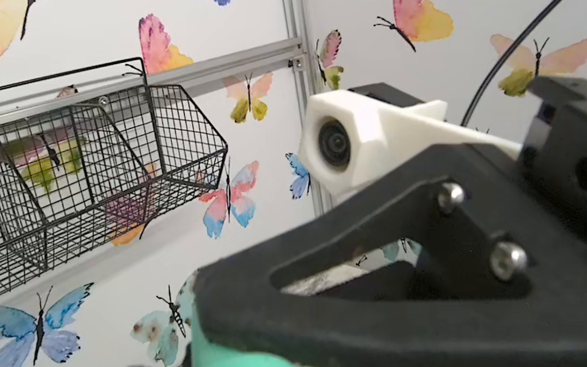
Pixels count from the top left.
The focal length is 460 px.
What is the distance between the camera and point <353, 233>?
approximately 10.4 centimeters
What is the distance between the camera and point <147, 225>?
approximately 66.5 centimeters
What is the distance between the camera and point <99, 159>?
approximately 57.3 centimeters
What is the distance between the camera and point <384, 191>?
approximately 11.2 centimeters
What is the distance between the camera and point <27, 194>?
approximately 50.9 centimeters
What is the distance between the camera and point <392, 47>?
approximately 77.9 centimeters
